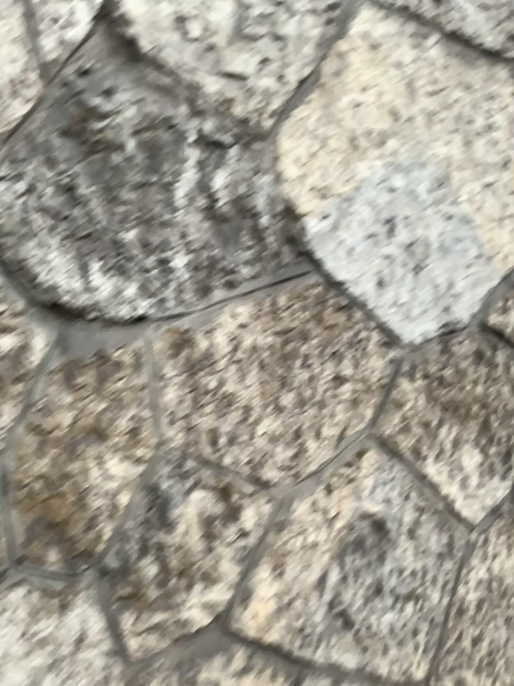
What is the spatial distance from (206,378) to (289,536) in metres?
0.34

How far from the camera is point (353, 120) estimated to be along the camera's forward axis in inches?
40.2

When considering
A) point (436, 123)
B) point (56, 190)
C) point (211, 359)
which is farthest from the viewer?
point (436, 123)

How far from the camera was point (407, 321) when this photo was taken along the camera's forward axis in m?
1.08

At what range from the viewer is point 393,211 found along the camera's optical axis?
106 cm

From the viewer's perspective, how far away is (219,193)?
38.1 inches

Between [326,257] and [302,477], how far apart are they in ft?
1.34

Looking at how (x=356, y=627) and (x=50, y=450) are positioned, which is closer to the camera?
(x=50, y=450)

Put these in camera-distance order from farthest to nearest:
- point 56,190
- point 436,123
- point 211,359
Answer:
point 436,123 → point 211,359 → point 56,190

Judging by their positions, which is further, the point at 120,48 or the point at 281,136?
the point at 281,136

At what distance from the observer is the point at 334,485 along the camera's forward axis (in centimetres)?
106

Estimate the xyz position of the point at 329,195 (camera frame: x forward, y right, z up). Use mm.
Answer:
(1022, 133, 253)

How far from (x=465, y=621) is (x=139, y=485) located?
76cm

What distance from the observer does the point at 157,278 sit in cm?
95

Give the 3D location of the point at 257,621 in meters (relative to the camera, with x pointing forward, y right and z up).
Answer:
(1.05, 0.00, -0.53)

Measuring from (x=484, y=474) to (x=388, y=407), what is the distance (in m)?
0.27

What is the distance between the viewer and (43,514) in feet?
3.04

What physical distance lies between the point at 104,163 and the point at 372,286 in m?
0.52

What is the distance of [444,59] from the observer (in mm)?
1062

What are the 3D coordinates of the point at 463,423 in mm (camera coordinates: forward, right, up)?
(1133, 417, -177)

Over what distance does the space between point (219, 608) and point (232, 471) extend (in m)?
0.26

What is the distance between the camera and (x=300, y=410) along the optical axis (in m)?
1.03

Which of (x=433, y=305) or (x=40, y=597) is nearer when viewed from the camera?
(x=40, y=597)
